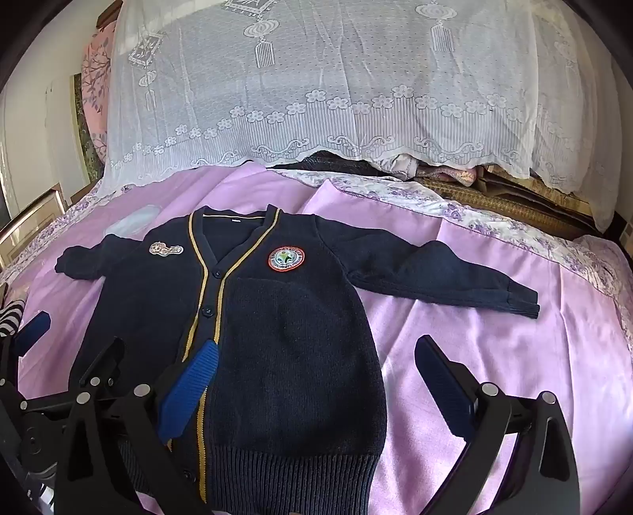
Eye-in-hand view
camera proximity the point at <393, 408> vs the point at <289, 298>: The point at <393, 408>.
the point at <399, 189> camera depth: 46.9 centimeters.
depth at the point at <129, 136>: 59.5 centimeters.
